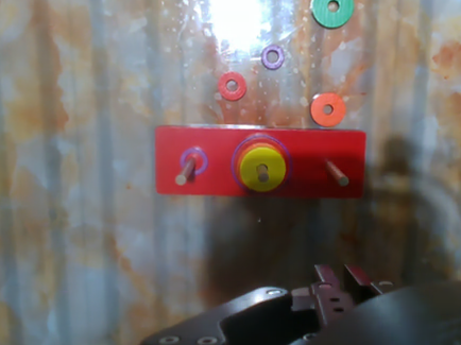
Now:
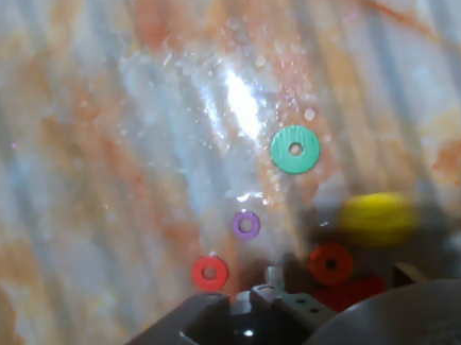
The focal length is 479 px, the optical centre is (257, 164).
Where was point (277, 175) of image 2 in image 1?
[310, 24]
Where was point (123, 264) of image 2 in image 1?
[163, 57]
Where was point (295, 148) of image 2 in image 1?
[333, 5]
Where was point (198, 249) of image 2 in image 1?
[227, 65]
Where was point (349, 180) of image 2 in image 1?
[366, 48]
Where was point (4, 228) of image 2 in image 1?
out of view
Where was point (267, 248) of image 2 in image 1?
[282, 83]
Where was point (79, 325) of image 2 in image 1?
[112, 94]
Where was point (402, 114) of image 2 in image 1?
[425, 6]
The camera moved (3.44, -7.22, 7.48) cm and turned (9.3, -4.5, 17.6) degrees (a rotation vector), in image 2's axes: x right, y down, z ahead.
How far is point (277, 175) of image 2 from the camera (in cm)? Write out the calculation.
Match in image 1: (310, 24)
Lens distortion: small
With the camera's turn undone = (310, 24) rotated by (-9.3, 4.5, -17.6) degrees = (313, 89)
Disparity in y = 89 - 175 = -86 px
Pixels from centre = 89 - 164 = -75 px
Depth = (focal length · move down - pixels from centre · move ahead) / disparity = (479 · (-7.22) - (-75) · 7.48) / (-86) = (-3458.38 - (-561)) / (-86) = -2897.38 / (-86) = 33.7 cm
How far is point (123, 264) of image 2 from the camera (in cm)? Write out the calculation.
Match in image 1: (163, 57)
Lens distortion: small
With the camera's turn undone = (163, 57) rotated by (-9.3, 4.5, -17.6) degrees = (187, 163)
Disparity in y = 163 - 264 = -101 px
Pixels from centre = 163 - 164 = -1 px
Depth = (focal length · move down - pixels from centre · move ahead) / disparity = (479 · (-7.22) - (-1) · 7.48) / (-101) = (-3458.38 - (-7.48)) / (-101) = -3450.9 / (-101) = 34.2 cm
